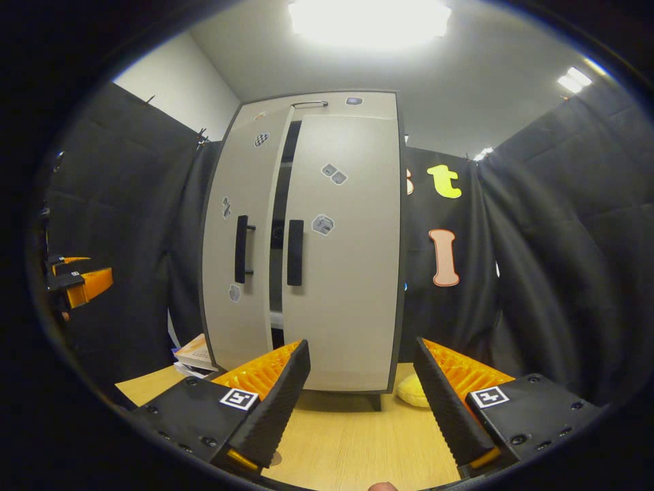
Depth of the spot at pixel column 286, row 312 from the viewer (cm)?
~42.1 cm
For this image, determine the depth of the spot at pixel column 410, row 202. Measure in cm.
~99.2 cm
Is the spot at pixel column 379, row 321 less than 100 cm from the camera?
yes
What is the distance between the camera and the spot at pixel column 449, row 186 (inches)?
~40.3 in
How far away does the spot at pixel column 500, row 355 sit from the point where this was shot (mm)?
~662 mm
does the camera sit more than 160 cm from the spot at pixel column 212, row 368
no
